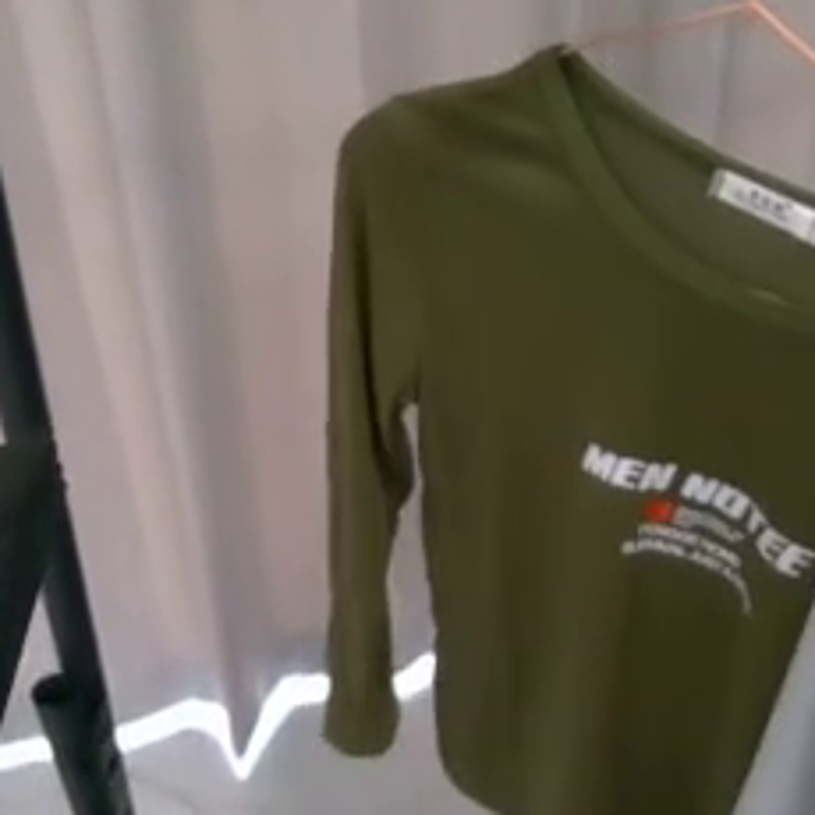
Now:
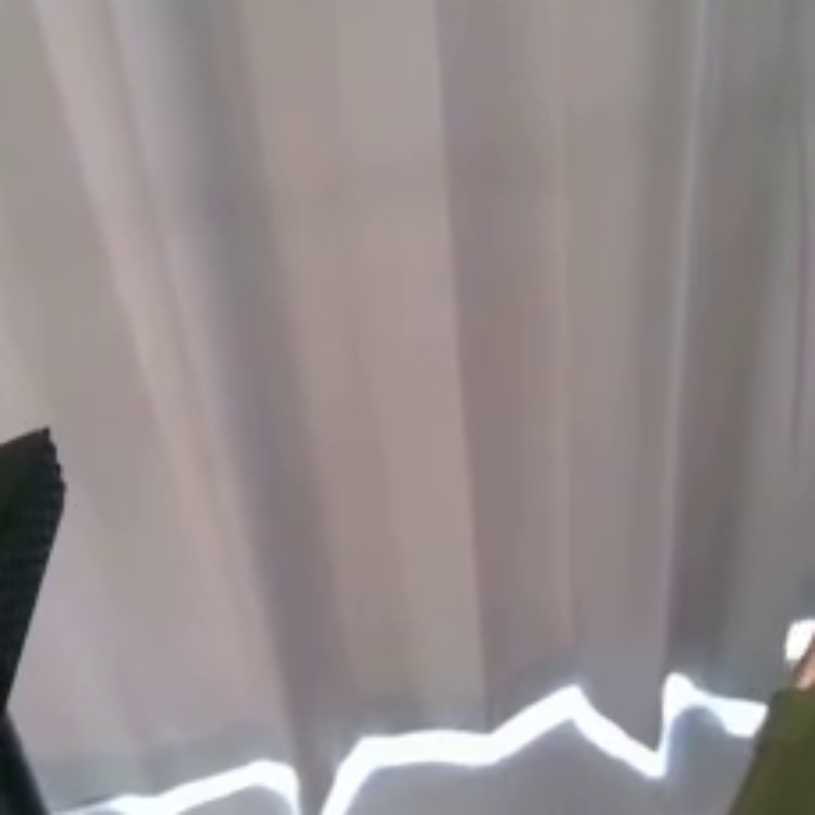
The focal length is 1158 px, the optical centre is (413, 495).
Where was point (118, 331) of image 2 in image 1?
[76, 281]
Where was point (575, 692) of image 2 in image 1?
hidden
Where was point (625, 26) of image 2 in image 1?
[512, 29]
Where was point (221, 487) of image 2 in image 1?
[163, 427]
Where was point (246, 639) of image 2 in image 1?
[182, 572]
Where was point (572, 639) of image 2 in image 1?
hidden
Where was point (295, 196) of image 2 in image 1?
[233, 166]
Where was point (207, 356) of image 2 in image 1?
[153, 306]
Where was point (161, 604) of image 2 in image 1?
[105, 537]
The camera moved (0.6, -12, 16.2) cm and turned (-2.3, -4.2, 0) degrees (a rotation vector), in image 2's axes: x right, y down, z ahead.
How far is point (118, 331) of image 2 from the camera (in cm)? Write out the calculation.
In image 1: (76, 281)
Lens distortion: small
With the camera's turn undone = (76, 281) rotated by (2.3, 4.2, 0) degrees = (164, 237)
Parallax in y = 237 − 331 = -94 px
Pixels from centre = 237 − 495 = -258 px
Depth = (focal length × move down − pixels from centre × move ahead) / parallax = (1158 × (-12) − (-258) × 16.2) / (-94) = (-13896 − (-4179.6)) / (-94) = -9716.4 / (-94) = 103.4 cm
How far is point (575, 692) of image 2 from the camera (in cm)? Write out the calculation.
In image 1: hidden, so can't triangulate
Depth ≈ 148.3 cm
